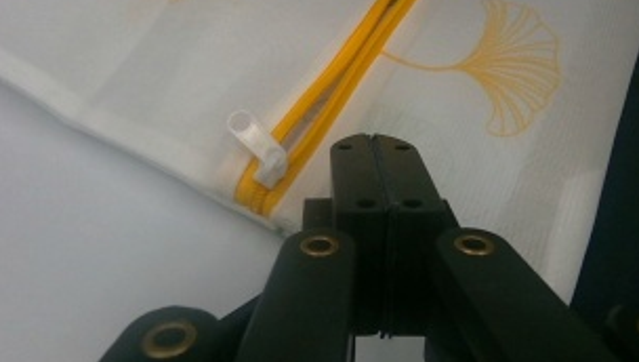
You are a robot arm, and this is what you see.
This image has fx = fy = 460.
**Question:** Between the spot at [438, 13] and the spot at [19, 280], which is further from where the shot was taken?
**Answer:** spot at [438, 13]

**Question:** What's the spatial distance between the zipper at pixel [358, 51] and the spot at [179, 251]? Answer in cm.
**Answer:** 9.0

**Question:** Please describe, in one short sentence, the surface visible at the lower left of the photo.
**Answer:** The surface at the lower left is plain, smooth and pale.

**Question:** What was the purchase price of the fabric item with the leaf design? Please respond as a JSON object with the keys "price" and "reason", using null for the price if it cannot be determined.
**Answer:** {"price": null, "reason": "The purchase price cannot be determined from the photo."}

**Question:** Find the depth of the spot at [335, 262]. Answer in cm.
**Answer:** 7.1

**Question:** Is the spot at [415, 270] at a shallower depth than the zipper at pixel [358, 51]? Yes or no?
**Answer:** yes

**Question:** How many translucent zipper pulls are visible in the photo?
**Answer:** One zipper pull

